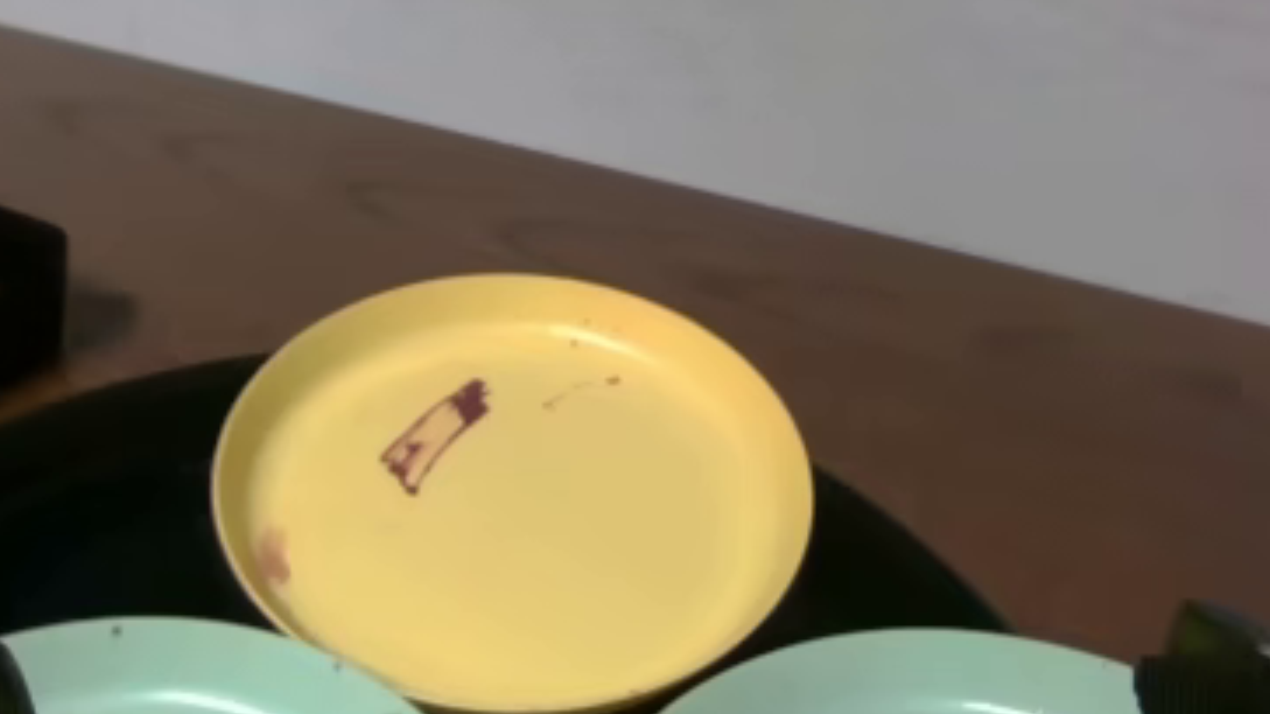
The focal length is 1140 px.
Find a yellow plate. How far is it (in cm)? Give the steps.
Pixel: (512, 488)
Endpoints: (270, 359), (760, 621)
Size in pixels = √((760 − 270)² + (621 − 359)²) = 556 px
Actual size ≈ 17.8 cm
Depth = focal length × actual size / size in pixels = 1140 × 17.8 / 556 = 36.5 cm
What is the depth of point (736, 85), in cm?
61.3
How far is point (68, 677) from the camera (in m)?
0.28
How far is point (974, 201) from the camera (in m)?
0.59
